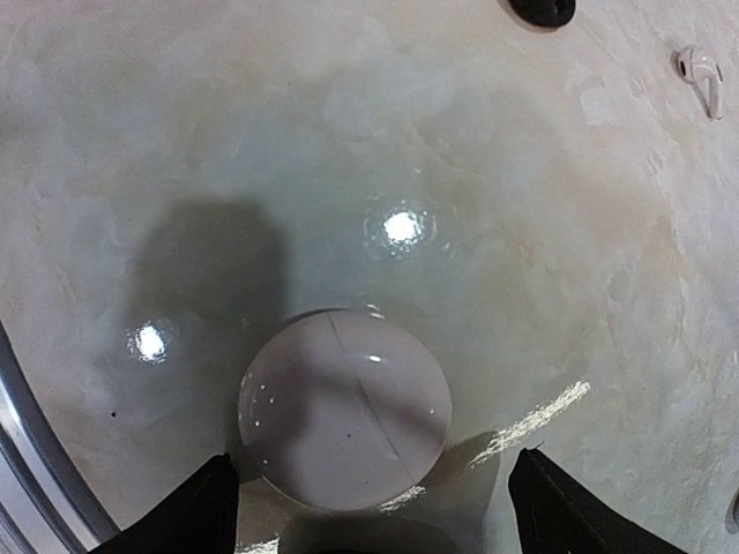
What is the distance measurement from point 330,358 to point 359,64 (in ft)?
0.248

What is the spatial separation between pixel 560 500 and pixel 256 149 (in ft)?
0.351

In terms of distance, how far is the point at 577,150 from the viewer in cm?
10.6

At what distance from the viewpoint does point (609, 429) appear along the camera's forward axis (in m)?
0.113

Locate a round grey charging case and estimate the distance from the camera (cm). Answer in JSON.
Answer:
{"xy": [344, 409], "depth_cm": 8.7}

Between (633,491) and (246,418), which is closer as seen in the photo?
(246,418)

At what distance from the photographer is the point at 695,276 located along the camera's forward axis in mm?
116

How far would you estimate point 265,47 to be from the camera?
91mm

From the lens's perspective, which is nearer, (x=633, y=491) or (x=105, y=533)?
(x=105, y=533)

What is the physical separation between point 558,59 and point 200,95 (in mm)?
108

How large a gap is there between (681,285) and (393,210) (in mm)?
113

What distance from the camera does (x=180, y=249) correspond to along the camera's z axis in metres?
0.091

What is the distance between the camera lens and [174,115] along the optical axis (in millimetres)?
89

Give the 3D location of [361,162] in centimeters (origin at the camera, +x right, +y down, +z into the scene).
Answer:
(-0.2, -2.8, 9.7)

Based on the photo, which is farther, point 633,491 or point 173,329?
point 633,491

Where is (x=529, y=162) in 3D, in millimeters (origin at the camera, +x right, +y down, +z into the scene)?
(45, -32, 103)

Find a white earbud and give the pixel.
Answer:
(701, 77)

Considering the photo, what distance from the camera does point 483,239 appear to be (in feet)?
0.335

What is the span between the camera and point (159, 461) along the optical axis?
9.2cm
